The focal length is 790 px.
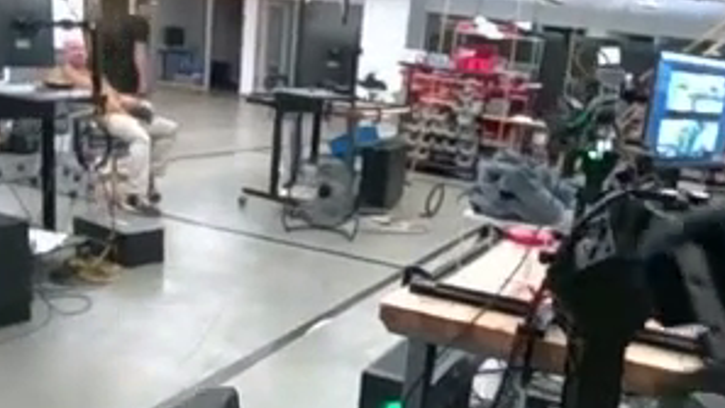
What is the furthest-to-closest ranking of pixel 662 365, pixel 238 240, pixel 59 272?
pixel 238 240 → pixel 59 272 → pixel 662 365

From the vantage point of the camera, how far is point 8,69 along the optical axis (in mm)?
4354

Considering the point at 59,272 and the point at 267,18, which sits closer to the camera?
the point at 59,272

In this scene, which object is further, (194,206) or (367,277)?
(194,206)

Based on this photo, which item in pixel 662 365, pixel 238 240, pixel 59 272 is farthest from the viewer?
pixel 238 240

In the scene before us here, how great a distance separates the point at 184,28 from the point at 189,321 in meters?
2.860

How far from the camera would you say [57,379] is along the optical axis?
319.6 centimetres

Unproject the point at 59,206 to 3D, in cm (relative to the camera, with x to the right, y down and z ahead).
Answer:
(-179.4, 2.6, 479.3)

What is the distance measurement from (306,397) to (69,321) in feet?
4.290

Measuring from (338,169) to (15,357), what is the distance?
9.227ft

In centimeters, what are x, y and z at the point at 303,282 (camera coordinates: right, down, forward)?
(-34.4, 46.9, 467.9)

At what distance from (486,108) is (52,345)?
3.348m

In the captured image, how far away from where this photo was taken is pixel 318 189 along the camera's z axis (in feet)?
18.717

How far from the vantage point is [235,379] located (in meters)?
3.338

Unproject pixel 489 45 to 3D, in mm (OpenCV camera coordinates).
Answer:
(881, -1080, 5601)

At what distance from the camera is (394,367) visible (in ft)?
7.609

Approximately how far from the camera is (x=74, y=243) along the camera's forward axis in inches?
174.49

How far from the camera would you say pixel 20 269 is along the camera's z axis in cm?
366.5

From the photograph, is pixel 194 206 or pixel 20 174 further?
pixel 194 206

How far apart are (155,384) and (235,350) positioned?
1.615ft

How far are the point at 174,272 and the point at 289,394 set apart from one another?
1677 mm

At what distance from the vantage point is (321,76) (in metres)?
5.911

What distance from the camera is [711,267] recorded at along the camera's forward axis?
32.7cm
